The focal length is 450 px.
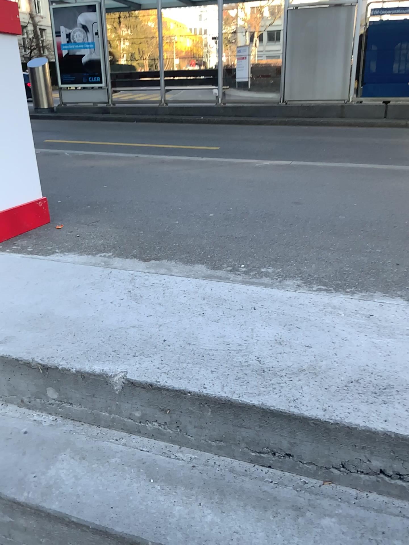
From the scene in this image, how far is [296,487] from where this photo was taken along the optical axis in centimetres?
104

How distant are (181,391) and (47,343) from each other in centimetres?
46

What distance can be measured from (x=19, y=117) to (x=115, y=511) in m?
1.99

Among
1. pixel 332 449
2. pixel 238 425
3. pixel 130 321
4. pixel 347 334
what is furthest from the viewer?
pixel 130 321

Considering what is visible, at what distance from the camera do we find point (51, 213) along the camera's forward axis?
2.71m

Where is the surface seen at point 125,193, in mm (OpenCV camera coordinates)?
(-545, -510, 3170)

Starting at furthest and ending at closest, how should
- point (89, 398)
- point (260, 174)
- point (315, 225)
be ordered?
point (260, 174) > point (315, 225) > point (89, 398)

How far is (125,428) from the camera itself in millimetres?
1225

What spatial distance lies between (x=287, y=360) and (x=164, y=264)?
2.69 ft

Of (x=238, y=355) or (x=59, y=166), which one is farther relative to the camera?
(x=59, y=166)

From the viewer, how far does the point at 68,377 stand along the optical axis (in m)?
1.25

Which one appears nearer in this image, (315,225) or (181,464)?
(181,464)

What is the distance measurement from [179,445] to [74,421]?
12.2 inches

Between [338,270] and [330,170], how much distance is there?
2.33 metres

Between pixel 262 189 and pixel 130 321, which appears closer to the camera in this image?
pixel 130 321

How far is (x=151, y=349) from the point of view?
1.29m

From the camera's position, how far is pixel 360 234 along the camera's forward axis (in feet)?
7.47

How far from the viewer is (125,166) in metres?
4.22

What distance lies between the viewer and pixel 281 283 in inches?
67.9

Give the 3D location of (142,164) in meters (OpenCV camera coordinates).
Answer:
(-0.58, -0.98, 4.33)

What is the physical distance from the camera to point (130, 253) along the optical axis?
2.04 meters

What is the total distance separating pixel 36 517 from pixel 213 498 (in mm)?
417

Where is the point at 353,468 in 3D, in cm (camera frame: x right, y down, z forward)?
(34, 46, 103)
